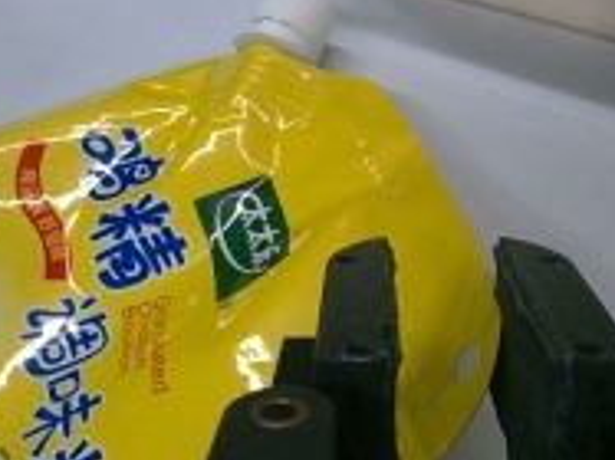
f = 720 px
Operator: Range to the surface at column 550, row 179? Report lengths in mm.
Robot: about 162 mm
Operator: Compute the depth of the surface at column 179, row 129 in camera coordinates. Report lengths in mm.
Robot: about 185 mm
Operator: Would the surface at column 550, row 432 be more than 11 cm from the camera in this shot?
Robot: no
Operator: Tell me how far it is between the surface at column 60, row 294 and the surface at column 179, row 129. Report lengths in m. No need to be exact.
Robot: about 0.05 m
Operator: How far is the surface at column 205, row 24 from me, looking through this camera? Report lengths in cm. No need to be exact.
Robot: about 22 cm
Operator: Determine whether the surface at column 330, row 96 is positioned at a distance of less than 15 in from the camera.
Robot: yes
